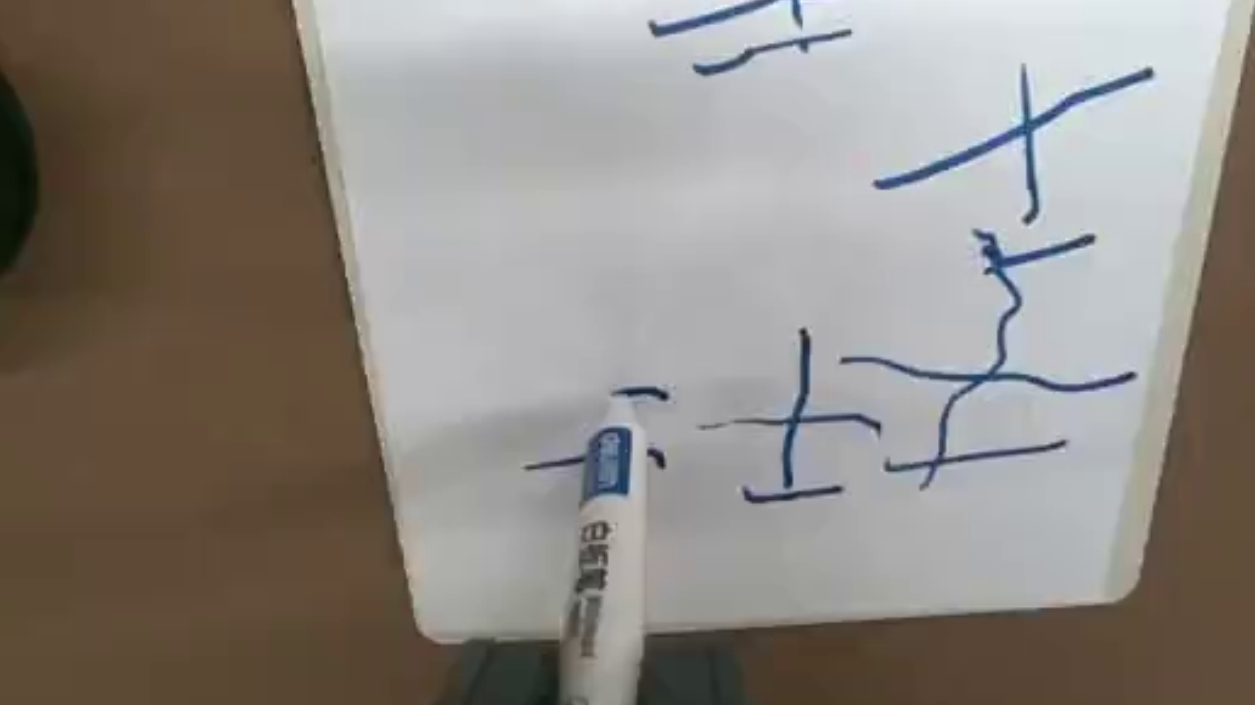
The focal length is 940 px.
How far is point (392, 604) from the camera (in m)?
0.285
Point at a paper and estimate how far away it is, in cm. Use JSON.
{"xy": [798, 122], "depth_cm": 22.5}
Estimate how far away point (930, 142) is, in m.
0.228
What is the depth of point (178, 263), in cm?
23.8
